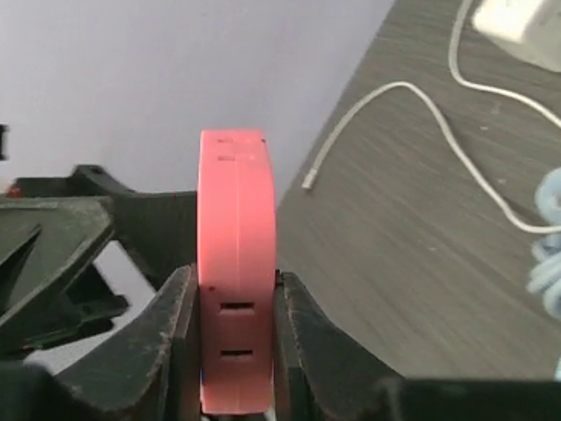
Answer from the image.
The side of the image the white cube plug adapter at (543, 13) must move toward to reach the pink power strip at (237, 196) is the left.
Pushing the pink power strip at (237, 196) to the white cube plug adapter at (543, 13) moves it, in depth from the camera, farther
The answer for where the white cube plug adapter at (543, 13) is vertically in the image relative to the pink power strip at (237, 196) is up.
